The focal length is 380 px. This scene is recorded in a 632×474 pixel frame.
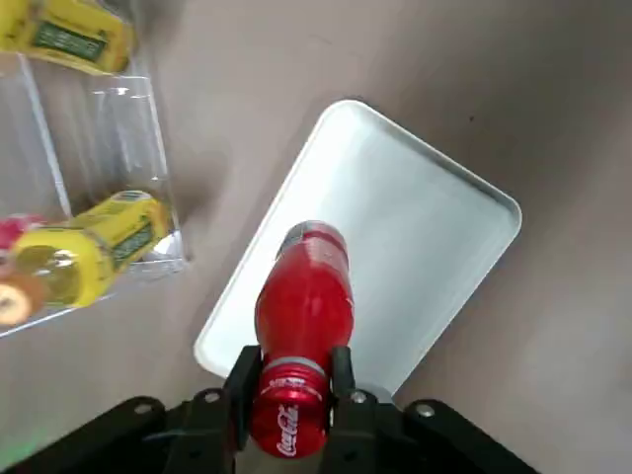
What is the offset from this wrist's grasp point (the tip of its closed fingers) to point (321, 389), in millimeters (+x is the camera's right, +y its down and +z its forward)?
(9, -2, -29)

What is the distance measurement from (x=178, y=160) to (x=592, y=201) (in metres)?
0.483

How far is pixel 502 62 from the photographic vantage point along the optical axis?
401mm

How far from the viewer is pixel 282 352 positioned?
0.477 feet

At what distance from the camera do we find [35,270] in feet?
0.849

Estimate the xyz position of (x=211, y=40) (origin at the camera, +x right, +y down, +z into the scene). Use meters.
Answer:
(-0.108, -0.207, 0.390)

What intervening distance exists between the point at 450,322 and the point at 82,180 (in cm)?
47.6

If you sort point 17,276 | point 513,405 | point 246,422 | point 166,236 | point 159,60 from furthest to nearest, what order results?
point 513,405, point 166,236, point 159,60, point 17,276, point 246,422

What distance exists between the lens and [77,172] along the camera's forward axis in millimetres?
427

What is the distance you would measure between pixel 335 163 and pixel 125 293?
0.304m

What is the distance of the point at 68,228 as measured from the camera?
29.2cm

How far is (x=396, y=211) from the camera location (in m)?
0.448

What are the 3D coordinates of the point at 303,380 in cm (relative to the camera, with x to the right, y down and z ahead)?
(-0.5, 4.5, 12.5)

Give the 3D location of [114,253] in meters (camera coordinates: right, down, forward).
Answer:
(-0.169, 0.009, 0.317)

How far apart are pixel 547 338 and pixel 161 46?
58.2 cm

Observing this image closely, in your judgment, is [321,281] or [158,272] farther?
[158,272]

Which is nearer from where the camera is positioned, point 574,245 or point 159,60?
point 159,60

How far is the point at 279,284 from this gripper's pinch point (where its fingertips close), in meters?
0.040

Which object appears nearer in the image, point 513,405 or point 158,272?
point 158,272

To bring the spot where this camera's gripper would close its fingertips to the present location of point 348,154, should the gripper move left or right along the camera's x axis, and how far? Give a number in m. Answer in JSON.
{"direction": "right", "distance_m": 0.042}

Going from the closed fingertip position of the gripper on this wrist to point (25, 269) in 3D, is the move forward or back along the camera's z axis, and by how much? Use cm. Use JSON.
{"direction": "forward", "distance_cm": 10.2}

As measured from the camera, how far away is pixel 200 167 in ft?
1.410

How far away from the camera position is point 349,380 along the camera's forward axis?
0.121 metres

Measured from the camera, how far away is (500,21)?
38.9 centimetres

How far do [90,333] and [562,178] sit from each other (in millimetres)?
611

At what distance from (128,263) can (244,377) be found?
0.278 meters

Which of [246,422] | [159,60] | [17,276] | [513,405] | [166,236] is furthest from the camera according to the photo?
[513,405]
